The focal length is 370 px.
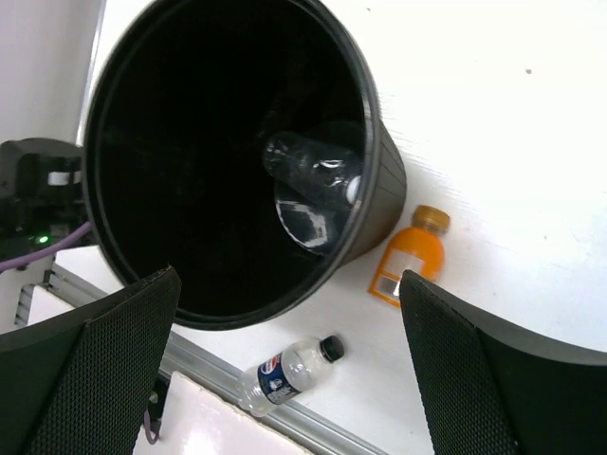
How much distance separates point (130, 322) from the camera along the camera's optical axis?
0.108 m

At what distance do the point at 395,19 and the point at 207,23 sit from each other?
274mm

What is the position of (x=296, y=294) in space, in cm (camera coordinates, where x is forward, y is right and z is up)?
(22.0, -0.4, -3.6)

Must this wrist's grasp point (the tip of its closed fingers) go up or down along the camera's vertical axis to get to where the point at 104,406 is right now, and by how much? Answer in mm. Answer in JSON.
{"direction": "down", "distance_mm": 28}

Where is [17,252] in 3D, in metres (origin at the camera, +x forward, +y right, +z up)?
(0.355, -0.277, -0.019)

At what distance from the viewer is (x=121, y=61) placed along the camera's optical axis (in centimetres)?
28.4

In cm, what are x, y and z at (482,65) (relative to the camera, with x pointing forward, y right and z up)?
(41.5, 20.1, 18.9)

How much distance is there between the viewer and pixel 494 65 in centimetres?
41.0

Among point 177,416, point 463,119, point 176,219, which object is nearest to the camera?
point 176,219

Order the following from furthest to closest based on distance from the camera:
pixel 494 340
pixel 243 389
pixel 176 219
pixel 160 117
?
pixel 243 389
pixel 176 219
pixel 160 117
pixel 494 340

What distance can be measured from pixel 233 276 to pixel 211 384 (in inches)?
12.76

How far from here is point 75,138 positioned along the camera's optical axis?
0.770 m

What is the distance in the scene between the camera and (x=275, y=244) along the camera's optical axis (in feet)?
1.516

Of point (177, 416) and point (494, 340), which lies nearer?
point (494, 340)

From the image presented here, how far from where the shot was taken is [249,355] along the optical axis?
1.808 ft

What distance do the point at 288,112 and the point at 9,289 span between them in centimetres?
72.3

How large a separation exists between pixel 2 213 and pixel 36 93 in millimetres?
473

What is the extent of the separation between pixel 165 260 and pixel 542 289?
384 mm

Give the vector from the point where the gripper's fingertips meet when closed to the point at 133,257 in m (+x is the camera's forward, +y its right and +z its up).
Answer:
(0.149, -0.131, -0.003)

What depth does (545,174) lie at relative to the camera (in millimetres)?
391

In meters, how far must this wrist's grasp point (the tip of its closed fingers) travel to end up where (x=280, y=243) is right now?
0.323

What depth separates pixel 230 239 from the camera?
403 millimetres

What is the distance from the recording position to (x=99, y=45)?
67.5 centimetres

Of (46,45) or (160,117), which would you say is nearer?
(160,117)

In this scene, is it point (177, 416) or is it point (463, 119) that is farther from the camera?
point (177, 416)

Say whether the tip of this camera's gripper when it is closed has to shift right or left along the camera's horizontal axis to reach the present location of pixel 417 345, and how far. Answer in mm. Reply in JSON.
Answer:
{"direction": "right", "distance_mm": 45}

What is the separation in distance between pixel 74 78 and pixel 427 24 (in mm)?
675
